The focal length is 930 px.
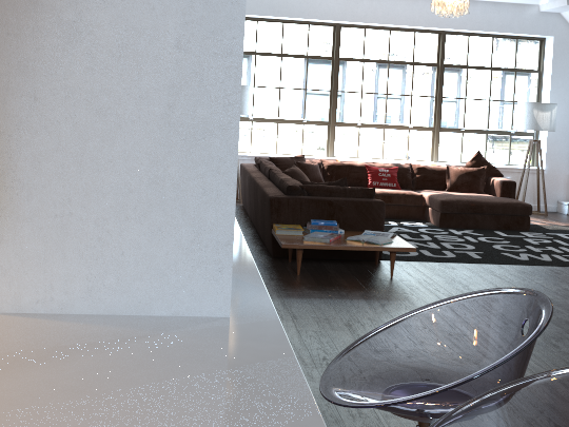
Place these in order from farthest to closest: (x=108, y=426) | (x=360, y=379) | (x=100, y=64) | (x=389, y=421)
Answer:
(x=389, y=421) > (x=100, y=64) > (x=360, y=379) > (x=108, y=426)

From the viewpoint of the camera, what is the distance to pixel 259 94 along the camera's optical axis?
1328 centimetres

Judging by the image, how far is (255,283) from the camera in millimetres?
2800

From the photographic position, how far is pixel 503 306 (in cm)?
214

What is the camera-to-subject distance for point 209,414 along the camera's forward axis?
164 centimetres

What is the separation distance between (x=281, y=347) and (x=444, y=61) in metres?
11.9

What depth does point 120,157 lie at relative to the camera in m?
2.28

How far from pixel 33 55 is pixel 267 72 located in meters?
11.2

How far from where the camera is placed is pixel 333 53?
13.3 meters

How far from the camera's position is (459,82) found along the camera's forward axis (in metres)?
13.6

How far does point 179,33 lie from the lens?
226 centimetres

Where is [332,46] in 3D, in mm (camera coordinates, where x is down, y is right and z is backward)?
(-2400, 690, -13330)

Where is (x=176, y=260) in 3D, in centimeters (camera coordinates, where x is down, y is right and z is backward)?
(12, -26, -232)

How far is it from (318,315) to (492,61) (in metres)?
8.44

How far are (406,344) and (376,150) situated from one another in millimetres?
11478

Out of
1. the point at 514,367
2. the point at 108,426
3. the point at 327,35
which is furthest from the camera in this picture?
the point at 327,35

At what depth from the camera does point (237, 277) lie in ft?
9.41

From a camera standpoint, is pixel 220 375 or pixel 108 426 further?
pixel 220 375

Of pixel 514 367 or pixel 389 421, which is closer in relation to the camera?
pixel 514 367

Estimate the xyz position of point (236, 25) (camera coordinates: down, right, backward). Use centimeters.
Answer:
(-46, -12, -227)

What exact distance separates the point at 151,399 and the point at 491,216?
9752 millimetres

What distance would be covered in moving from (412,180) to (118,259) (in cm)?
1027

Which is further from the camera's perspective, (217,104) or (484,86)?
(484,86)
